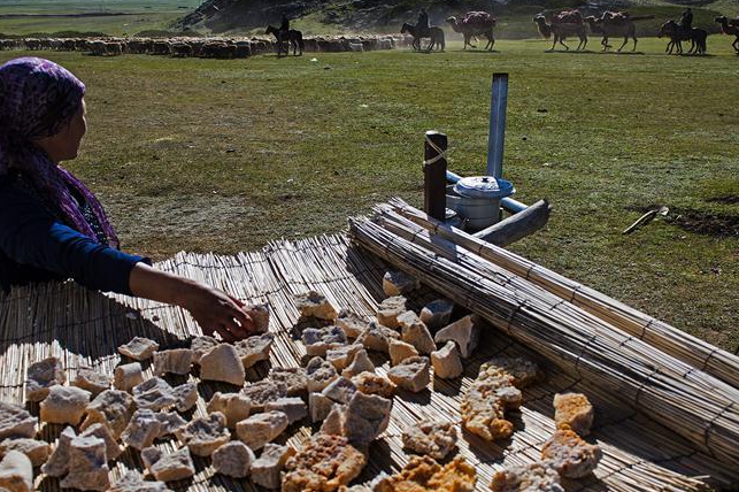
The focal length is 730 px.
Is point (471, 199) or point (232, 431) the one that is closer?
point (232, 431)

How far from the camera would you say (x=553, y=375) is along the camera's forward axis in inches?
105

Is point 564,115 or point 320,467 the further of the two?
point 564,115

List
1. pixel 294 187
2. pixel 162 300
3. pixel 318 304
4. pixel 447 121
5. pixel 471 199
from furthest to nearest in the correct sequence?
pixel 447 121
pixel 294 187
pixel 471 199
pixel 318 304
pixel 162 300

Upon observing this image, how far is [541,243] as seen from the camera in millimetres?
5917

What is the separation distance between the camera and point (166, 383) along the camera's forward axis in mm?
2466

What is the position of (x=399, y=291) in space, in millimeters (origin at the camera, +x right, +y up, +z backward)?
(134, -206, -3320)

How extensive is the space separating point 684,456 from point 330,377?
1132mm

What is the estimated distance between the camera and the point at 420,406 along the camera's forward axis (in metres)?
2.57

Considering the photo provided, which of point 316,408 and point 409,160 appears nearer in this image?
point 316,408

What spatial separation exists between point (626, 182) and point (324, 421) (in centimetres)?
607

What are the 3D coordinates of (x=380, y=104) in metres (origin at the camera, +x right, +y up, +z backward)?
(0.19, 2.47, -12.76)

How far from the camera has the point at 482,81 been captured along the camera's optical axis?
1582cm

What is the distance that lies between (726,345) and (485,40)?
1144 inches

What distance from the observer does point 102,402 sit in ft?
7.40

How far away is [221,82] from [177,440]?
15.4 metres

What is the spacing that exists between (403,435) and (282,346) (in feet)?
2.63

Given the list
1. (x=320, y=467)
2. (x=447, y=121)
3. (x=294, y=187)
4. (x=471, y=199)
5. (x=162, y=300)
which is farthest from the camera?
(x=447, y=121)

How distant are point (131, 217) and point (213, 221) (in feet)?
2.59

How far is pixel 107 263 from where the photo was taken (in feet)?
8.48

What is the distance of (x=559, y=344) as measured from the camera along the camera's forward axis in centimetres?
256

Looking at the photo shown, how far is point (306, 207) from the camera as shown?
6.97 m

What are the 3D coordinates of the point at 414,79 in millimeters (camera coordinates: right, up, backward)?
(974, 3651, -16175)
